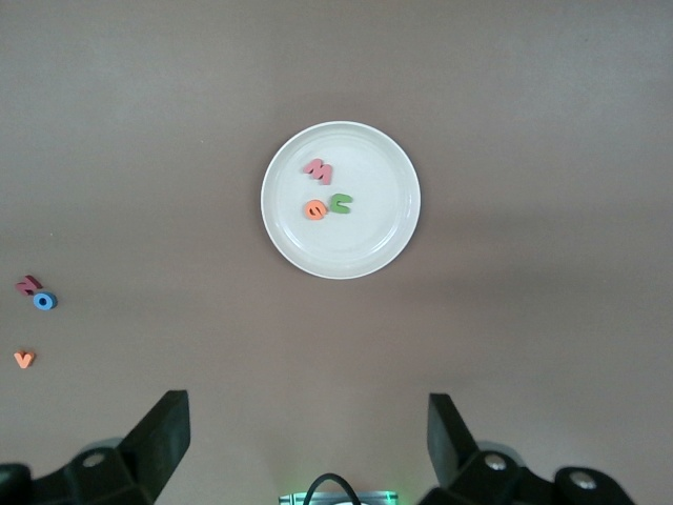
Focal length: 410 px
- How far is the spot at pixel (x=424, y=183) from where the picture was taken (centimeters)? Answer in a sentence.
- The distance between the lens and the spot at pixel (x=424, y=183) is 52.6 cm.
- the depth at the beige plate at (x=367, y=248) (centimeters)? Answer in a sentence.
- The range from the camera to the beige plate at (x=367, y=248) is 54.1 cm.
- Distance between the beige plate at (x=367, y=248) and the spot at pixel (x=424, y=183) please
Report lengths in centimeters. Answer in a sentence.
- As the crow flies, the beige plate at (x=367, y=248) to the spot at pixel (x=424, y=183) is 11.2 cm.
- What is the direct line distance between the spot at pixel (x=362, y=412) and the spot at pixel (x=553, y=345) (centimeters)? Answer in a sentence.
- The straight-line distance between the spot at pixel (x=362, y=412) and the spot at pixel (x=553, y=345) is 30.1 cm.
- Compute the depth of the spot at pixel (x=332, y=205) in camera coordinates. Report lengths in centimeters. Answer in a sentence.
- The camera is separated from the spot at pixel (x=332, y=205) by 52.4 cm.
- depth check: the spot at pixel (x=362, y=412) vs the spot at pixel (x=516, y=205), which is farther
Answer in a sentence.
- From the camera's viewpoint, the farther of the spot at pixel (x=362, y=412) and the spot at pixel (x=516, y=205) is the spot at pixel (x=362, y=412).
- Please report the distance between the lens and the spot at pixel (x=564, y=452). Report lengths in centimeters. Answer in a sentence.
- The spot at pixel (x=564, y=452) lies at roughly 64.9 cm from the camera.
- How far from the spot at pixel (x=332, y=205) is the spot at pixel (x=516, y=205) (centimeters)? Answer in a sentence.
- distance from the spot at pixel (x=516, y=205) to the spot at pixel (x=332, y=205) is roughly 24.3 cm
